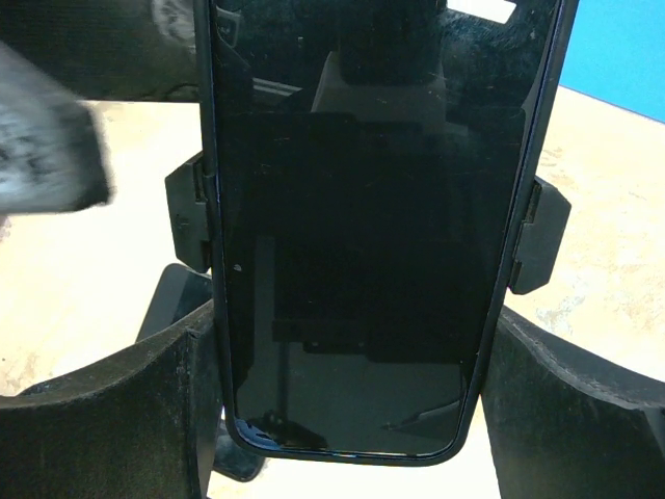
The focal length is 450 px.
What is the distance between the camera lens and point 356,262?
11.0 cm

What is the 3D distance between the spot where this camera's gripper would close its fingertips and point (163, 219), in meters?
0.332

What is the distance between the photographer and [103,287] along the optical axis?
43.1 cm

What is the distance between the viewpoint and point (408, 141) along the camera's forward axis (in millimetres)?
97

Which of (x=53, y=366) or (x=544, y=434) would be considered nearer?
(x=544, y=434)

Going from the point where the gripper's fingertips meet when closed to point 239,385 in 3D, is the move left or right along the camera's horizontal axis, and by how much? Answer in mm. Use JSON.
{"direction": "left", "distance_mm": 33}

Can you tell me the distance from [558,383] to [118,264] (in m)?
0.428

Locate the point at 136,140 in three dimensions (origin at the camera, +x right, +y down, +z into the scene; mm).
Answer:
(-190, -106, 451)

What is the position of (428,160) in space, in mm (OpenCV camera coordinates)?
(21, -20, 99)

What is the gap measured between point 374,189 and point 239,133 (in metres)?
0.032

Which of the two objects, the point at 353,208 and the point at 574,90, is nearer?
the point at 353,208

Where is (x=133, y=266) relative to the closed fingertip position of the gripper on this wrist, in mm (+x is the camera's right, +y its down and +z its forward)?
(-192, -2, 281)

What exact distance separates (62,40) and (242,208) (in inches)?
2.30

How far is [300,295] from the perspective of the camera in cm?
11.4

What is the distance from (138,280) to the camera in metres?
0.427

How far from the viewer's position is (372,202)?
0.103 meters

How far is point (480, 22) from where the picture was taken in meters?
0.086

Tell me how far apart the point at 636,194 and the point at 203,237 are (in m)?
0.399

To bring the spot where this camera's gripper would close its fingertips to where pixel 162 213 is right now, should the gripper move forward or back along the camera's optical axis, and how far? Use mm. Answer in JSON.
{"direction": "forward", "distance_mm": 285}

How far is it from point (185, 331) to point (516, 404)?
7.9 centimetres

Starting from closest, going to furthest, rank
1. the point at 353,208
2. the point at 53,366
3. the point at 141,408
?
1. the point at 141,408
2. the point at 353,208
3. the point at 53,366

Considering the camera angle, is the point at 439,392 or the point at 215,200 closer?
the point at 215,200

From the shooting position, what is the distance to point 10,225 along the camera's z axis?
45.6 cm

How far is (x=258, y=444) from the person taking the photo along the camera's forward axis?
13.7 centimetres

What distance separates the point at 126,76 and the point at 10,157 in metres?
0.065

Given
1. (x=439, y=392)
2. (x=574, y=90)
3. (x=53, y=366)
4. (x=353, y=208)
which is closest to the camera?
(x=353, y=208)

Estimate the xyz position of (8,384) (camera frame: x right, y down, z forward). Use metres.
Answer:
(-0.299, 0.125, 0.429)
